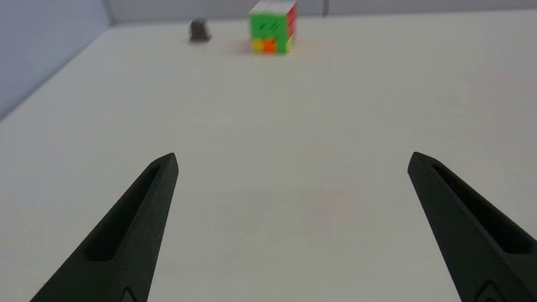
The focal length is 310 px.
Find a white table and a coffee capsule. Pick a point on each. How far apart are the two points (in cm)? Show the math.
White table: at (298, 144), depth ≈ 30.2 cm
Coffee capsule: at (199, 31), depth ≈ 49.2 cm
Difference in the image plane ≈ 24.8 cm
Depth difference = 49.2 − 30.2 = 19.0 cm
Straight-line distance = √(difference in the image plane² + depth difference²) = √(24.8² + 19.0²) = 31.2 cm
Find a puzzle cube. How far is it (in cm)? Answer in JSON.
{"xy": [273, 26], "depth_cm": 43.5}
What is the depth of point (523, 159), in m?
0.27
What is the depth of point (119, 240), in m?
0.08
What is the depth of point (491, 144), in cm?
28.9
